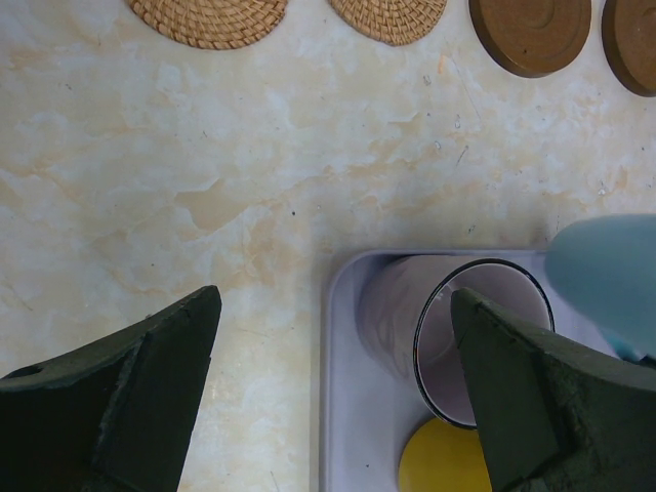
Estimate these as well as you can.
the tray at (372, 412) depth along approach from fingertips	1.0 centimeters
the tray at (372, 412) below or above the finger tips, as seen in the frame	below
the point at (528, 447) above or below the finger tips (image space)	below
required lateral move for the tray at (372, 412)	right
